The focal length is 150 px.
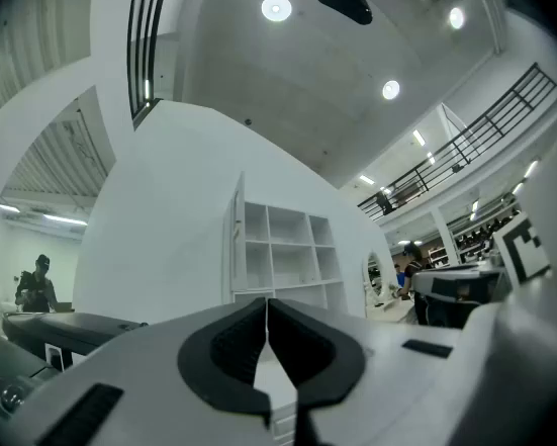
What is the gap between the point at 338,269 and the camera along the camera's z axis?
1.368 metres

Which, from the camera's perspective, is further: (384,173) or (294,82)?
(384,173)

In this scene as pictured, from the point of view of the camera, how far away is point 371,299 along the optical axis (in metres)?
1.753

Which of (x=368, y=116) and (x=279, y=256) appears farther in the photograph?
(x=368, y=116)

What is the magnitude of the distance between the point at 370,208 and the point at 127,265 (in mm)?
7024

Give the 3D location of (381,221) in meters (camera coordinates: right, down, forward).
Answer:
(3.585, -0.035, 4.830)

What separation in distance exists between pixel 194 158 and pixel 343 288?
1962 mm

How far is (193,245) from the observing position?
1.060m

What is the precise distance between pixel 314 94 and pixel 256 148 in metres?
3.749

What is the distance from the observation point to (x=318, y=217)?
1.520 meters

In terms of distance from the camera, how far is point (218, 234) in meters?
1.202

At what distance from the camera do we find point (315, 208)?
78.36 inches

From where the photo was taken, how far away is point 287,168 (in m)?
2.080

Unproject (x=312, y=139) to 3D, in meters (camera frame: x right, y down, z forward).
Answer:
(1.318, -3.131, 5.268)

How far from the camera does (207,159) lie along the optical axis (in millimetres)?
1470

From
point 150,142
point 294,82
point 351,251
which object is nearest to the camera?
point 150,142

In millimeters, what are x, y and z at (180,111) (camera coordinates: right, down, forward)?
(-1327, -1558, 1588)

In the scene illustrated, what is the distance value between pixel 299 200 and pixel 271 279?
3.790 ft

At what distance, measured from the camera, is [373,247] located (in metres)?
2.388

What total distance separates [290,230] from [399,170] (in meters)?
6.266

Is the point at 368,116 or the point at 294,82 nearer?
the point at 294,82

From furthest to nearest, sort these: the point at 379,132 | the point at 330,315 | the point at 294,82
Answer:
the point at 379,132 > the point at 294,82 > the point at 330,315

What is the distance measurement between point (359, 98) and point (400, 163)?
2.939m
